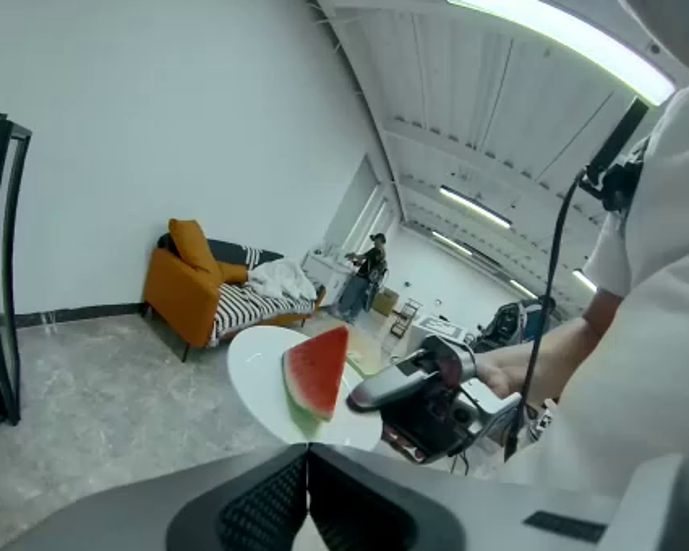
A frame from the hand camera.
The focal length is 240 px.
Seen from the camera, the plate near 263,378 lies at a depth of 15 centimetres.
Along the camera's viewing axis, point 200,316 is 122 centimetres out.
Point 219,240 is at a depth of 181 centimetres.
Relative to the camera, point 115,135 sits at a depth of 88 centimetres.
The Euclidean distance from point 526,287 to the plate near 263,378 measures 557 centimetres.
The estimated depth of point 526,287 from the camera is 438 centimetres.
Point 430,164 appears at a camera distance of 357 centimetres.
The photo places point 93,316 at a depth of 106 centimetres.
